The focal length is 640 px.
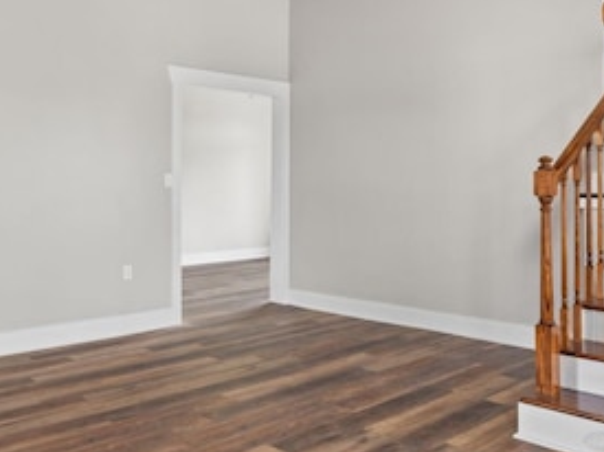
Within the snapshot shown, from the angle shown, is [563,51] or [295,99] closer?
[563,51]

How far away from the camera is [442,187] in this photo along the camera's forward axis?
5.08 m

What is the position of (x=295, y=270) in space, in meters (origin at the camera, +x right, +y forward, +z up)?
(-0.08, 6.26, -0.42)

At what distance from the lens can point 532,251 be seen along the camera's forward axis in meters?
4.55

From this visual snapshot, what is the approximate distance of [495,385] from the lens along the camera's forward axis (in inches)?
148

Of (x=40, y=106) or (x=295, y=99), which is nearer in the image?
(x=40, y=106)

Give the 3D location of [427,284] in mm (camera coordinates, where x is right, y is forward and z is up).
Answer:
(985, 5181, -450)

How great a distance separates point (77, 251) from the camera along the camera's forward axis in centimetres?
478

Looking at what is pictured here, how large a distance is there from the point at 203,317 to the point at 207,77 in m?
2.10

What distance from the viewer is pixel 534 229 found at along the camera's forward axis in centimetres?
452

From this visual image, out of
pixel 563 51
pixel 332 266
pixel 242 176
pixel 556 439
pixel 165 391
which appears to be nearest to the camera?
pixel 556 439

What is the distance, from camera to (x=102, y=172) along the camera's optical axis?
4.89m

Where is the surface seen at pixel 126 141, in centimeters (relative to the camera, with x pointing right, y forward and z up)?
(-141, 501, 68)

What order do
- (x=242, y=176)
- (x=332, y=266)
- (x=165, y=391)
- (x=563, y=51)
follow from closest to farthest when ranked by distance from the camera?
(x=165, y=391)
(x=563, y=51)
(x=332, y=266)
(x=242, y=176)

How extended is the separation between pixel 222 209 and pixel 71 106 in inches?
201

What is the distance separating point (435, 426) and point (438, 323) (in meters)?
2.01

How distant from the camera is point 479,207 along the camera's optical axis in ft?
15.9

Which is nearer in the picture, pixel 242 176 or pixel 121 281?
pixel 121 281

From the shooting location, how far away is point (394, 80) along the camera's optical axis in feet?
17.7

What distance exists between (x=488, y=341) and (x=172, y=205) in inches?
106

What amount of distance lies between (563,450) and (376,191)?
301cm

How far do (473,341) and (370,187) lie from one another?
62.0 inches

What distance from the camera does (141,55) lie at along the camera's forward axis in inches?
199
